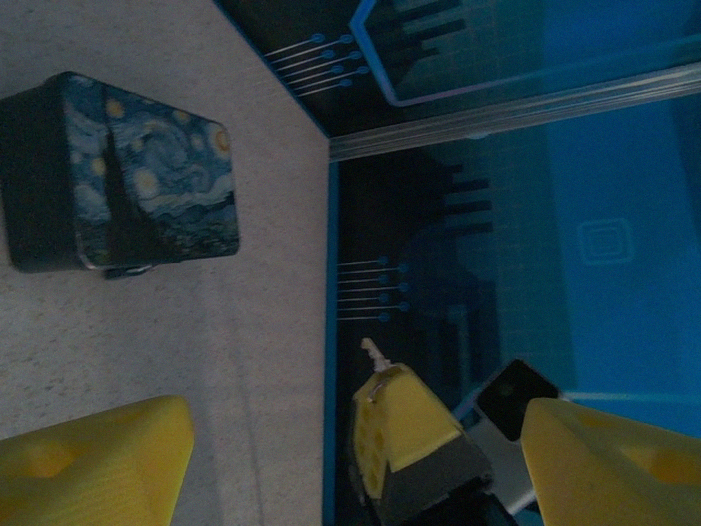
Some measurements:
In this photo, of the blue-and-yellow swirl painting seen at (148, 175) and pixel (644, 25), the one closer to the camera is the blue-and-yellow swirl painting seen at (148, 175).
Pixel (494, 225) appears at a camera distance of 77 centimeters.
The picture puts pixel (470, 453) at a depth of 19 centimeters.
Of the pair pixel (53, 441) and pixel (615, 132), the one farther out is pixel (615, 132).
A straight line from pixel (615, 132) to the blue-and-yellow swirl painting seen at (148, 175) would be 75 centimeters long.
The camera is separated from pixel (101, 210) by 28 centimeters.
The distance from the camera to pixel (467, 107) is 81 centimeters.
